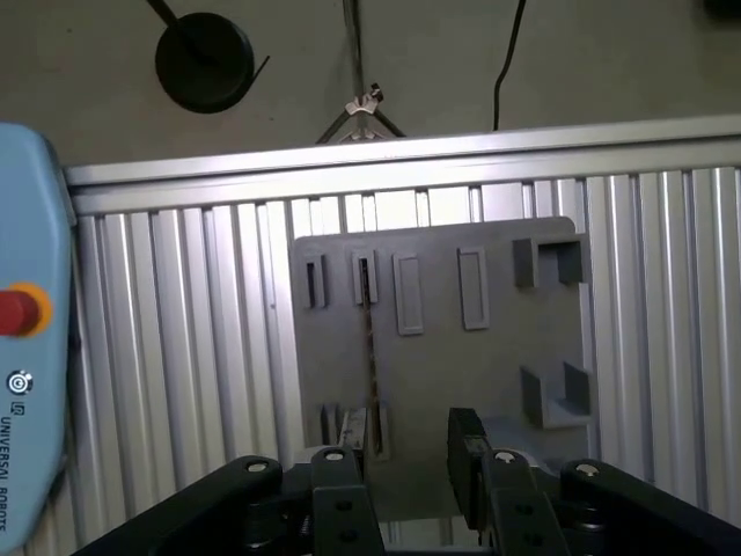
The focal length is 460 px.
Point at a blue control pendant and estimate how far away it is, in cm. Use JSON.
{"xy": [30, 346], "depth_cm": 30.5}
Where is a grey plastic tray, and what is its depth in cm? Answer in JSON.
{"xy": [485, 370], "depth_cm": 33.4}
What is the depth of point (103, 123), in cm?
112.7
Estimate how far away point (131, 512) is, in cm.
34.2
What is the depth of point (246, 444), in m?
0.34
